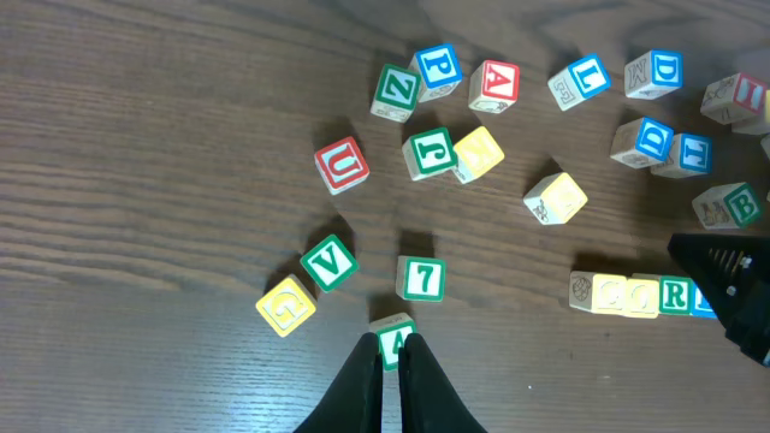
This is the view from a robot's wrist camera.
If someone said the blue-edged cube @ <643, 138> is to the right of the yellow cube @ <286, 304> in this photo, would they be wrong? no
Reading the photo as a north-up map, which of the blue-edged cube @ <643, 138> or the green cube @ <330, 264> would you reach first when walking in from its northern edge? the blue-edged cube
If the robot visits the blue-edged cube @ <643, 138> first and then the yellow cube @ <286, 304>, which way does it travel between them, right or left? left
